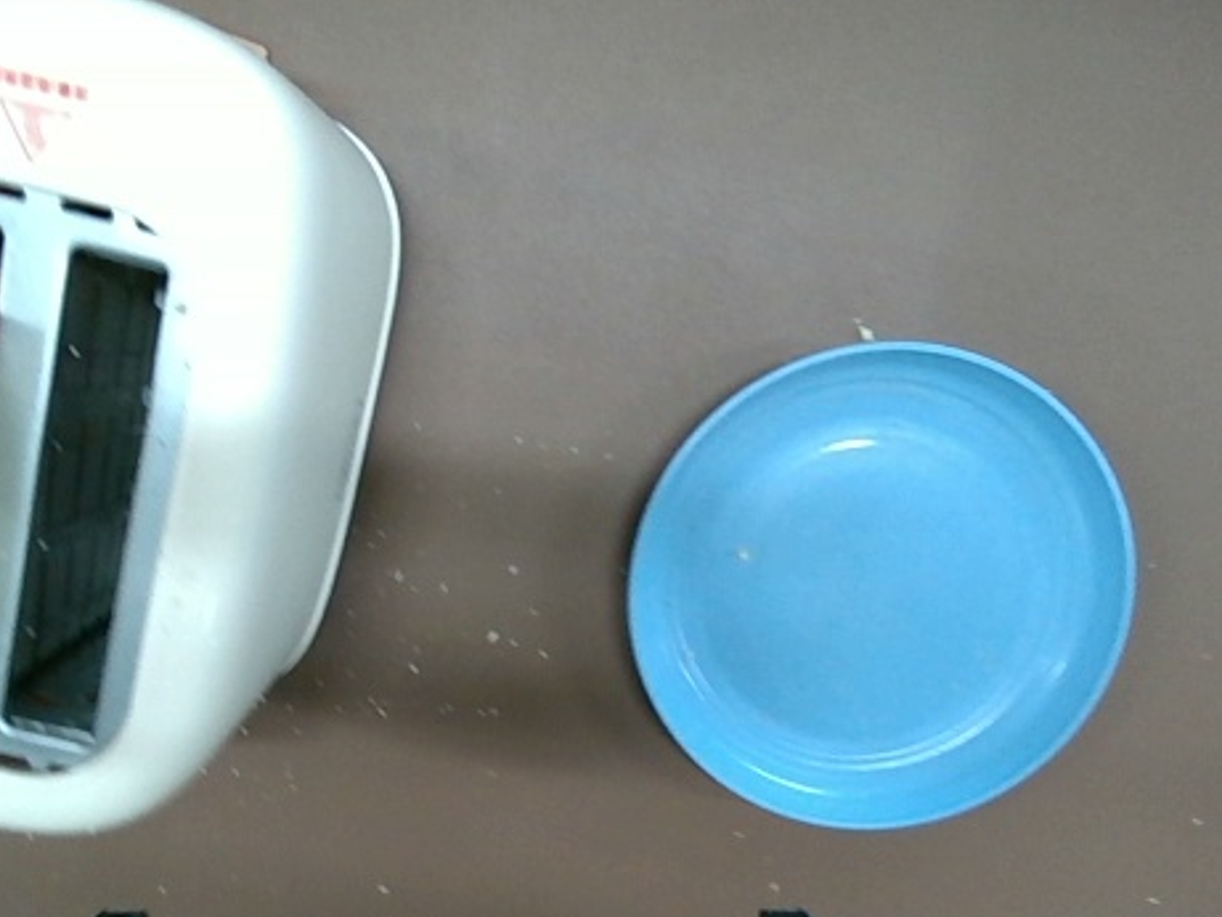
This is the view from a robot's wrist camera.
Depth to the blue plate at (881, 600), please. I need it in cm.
Roughly 42.3 centimetres.

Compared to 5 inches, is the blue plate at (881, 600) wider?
Yep.

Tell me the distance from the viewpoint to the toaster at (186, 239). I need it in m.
Roughly 0.247 metres.

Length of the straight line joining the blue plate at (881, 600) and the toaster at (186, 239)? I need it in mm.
Roughly 305 millimetres.

